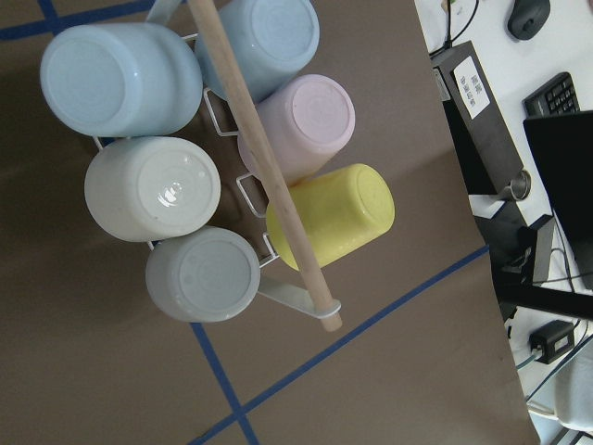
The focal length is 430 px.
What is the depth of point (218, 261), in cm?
26.1
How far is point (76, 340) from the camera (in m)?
0.370
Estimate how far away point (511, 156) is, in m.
0.687
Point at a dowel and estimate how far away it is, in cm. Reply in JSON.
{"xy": [264, 167], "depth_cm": 25.8}
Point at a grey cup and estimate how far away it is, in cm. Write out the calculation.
Location: (201, 275)
Endpoints: (150, 295), (258, 258)
Size in the image = √((258 - 150)² + (295 - 258)²) = 114 px
Physical size ≈ 7.4 cm
Distance = focal length · physical size / size in the image = 430 · 7.4 / 114 = 27.9 cm
